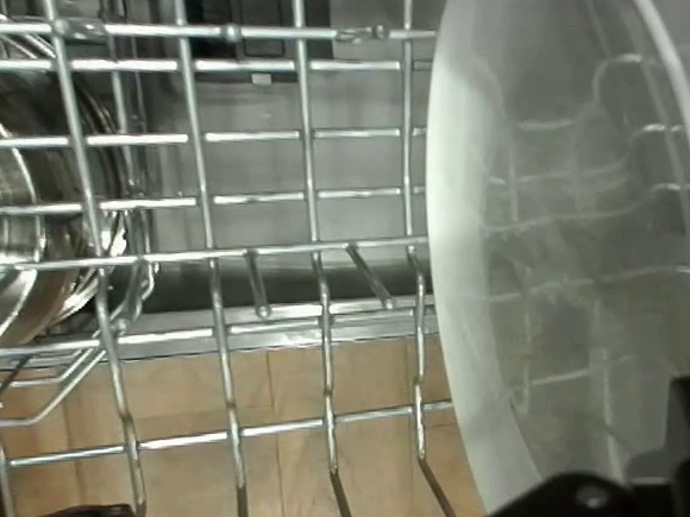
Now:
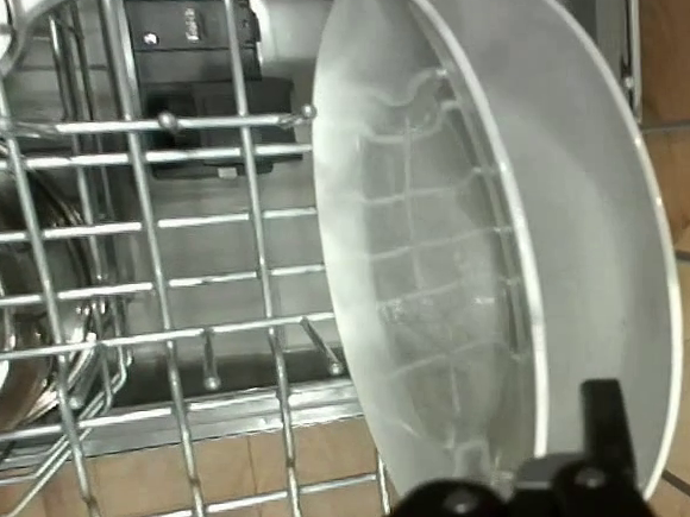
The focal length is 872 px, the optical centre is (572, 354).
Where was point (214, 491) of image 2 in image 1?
[232, 402]
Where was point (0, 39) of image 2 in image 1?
out of view
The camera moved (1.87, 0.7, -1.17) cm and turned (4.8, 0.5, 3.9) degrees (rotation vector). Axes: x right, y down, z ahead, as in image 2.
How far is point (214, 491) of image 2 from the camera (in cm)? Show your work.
Match in image 1: (232, 402)
Lens distortion: small
Corrected for the turn = (232, 402) rotated by (-4.8, -0.5, -3.9) degrees = (227, 500)
Disparity in x = 227 - 214 = 13 px
Pixels from centre = 227 - 572 = -345 px
Depth = (focal length * move right - pixels from centre * move ahead) / disparity = (872 * 1.87 - (-345) * (-1.17)) / 13 = (1630.64 - 403.65) / 13 = 1226.99 / 13 = 94.4 cm
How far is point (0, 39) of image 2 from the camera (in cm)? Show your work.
Match in image 1: out of view, so can't triangulate
Estimated depth: about 34.5 cm
